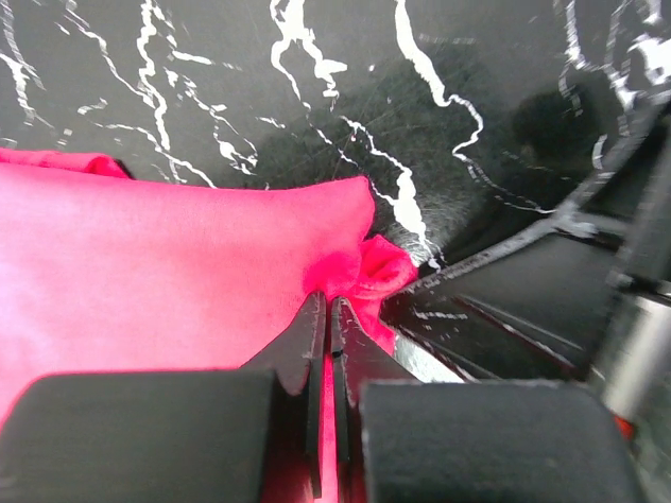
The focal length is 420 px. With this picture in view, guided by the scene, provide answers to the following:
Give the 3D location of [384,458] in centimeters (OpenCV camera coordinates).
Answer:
(0.4, 1.7, 3.4)

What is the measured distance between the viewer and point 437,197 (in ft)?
0.589

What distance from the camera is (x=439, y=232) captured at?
0.590 feet

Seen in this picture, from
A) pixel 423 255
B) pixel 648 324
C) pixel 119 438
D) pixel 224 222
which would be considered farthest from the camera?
pixel 423 255

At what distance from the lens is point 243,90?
185mm

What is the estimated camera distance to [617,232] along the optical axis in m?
0.108

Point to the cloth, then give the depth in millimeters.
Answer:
[154, 275], 148 millimeters

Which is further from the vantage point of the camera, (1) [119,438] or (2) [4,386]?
(2) [4,386]

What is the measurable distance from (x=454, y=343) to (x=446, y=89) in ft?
0.351

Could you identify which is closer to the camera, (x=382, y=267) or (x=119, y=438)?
(x=119, y=438)

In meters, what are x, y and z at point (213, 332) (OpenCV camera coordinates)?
(-0.044, 0.029, 0.149)

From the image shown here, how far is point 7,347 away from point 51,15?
5.95 inches

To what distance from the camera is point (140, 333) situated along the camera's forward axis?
5.95 inches

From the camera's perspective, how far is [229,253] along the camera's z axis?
0.477 feet

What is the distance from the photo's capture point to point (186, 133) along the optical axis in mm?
188

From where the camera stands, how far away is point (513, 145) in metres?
0.176

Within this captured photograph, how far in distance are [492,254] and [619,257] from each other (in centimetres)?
3.7

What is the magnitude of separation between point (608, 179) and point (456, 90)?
8.8cm
